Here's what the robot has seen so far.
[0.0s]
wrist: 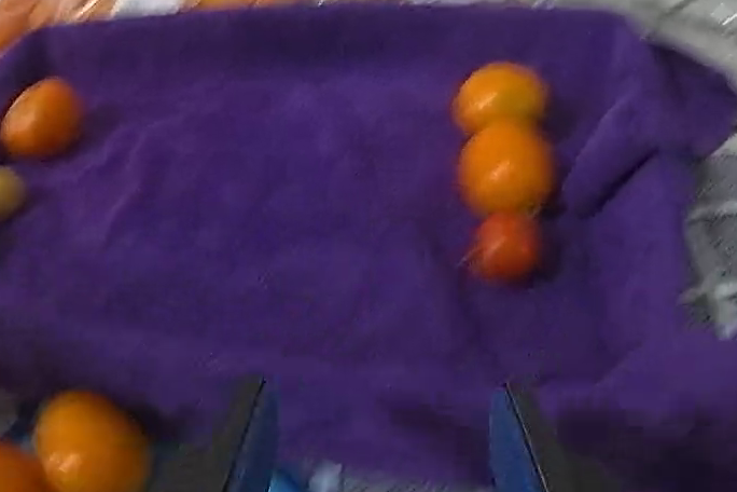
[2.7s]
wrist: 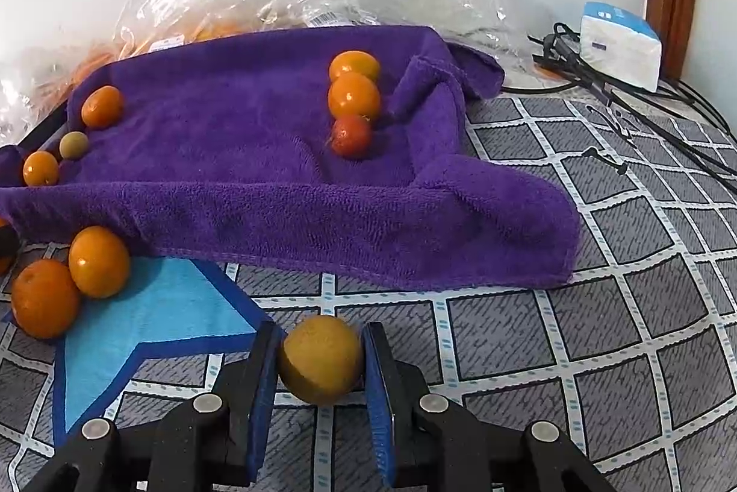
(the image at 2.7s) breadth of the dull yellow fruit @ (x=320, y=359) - 0.026 meters
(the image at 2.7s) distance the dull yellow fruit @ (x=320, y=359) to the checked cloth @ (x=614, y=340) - 0.112 meters
